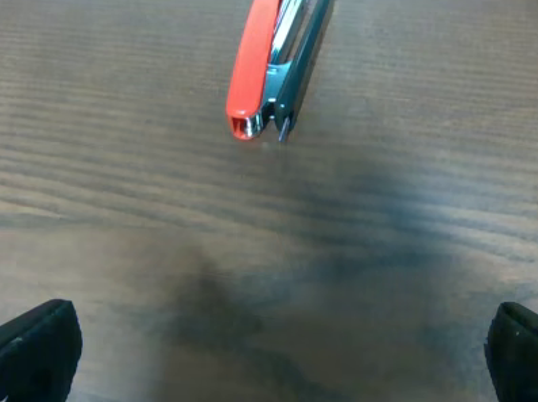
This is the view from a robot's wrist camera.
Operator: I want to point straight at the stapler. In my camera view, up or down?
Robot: Up.
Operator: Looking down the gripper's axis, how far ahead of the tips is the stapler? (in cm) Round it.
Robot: 13 centimeters.
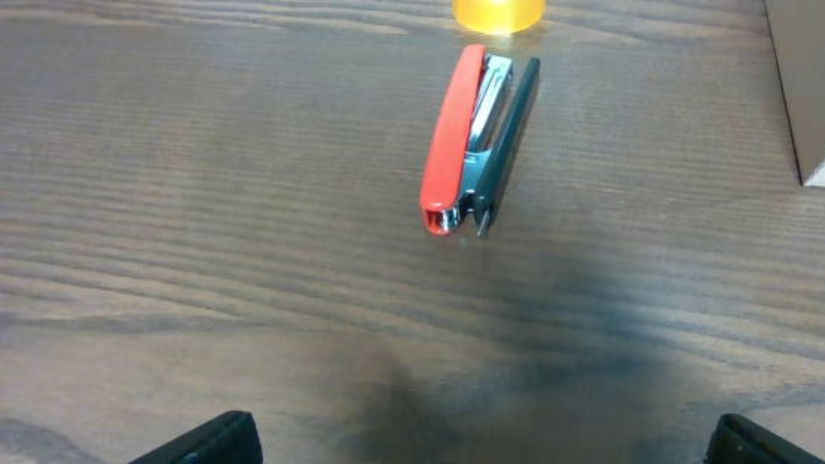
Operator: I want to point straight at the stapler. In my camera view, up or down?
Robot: Up.
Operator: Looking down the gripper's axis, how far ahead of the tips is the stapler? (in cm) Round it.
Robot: 13 centimeters.
